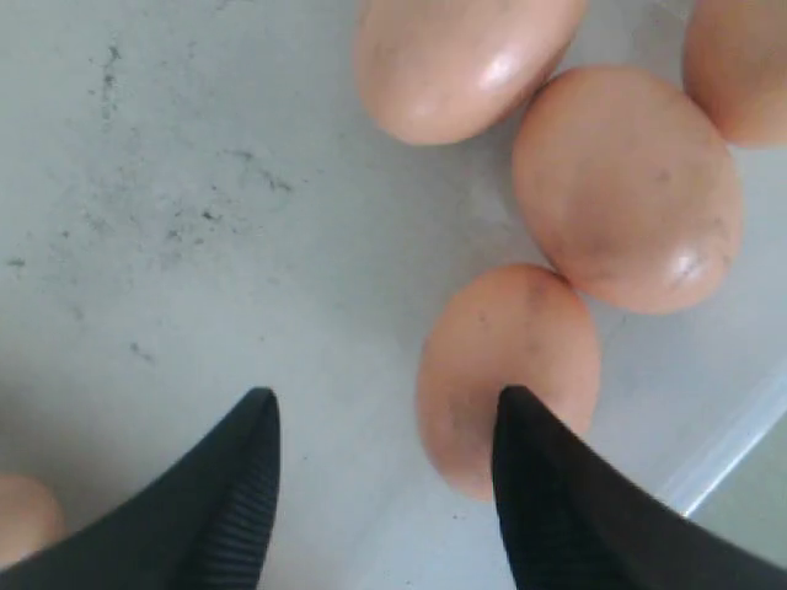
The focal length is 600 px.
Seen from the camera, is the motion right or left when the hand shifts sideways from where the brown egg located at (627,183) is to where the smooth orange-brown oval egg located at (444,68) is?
left

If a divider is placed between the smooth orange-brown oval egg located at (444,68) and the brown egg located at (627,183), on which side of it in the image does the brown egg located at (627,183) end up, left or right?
right

